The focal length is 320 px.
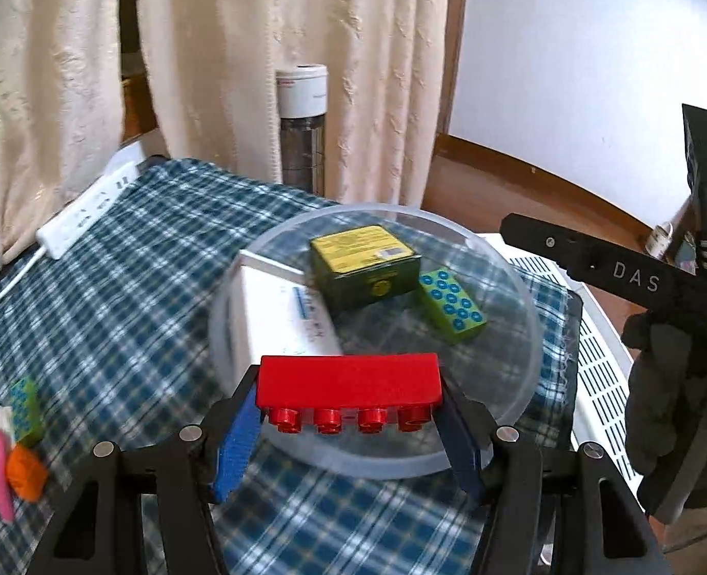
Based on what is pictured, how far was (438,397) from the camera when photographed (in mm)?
95

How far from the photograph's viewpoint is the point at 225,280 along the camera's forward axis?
0.687 feet

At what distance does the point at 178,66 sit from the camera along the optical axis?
15.07 inches

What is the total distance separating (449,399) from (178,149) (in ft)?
1.892

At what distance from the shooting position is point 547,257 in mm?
138

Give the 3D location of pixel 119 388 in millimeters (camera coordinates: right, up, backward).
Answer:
(-172, -74, -178)

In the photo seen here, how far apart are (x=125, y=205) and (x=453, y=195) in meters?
1.844

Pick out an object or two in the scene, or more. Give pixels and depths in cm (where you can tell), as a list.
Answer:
- green studded brick (26, 410)
- long red brick (346, 385): 9.8 cm
- green-and-yellow box (364, 263): 21.5 cm
- clear plastic bowl (510, 418)
- blue plaid cloth (130, 300): 23.3 cm
- white power strip (84, 209): 29.8 cm

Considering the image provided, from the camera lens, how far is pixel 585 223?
1823mm

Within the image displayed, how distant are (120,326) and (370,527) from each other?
0.788 ft

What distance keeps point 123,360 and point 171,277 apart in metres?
0.091

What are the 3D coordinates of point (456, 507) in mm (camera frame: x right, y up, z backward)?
(59, -124, -141)

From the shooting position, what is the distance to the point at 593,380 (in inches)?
13.03

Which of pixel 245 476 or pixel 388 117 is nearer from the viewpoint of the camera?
pixel 245 476

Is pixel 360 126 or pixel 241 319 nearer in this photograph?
pixel 241 319

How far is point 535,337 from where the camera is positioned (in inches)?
7.40

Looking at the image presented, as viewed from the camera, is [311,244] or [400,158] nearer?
[311,244]

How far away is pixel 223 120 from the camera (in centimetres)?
46.2
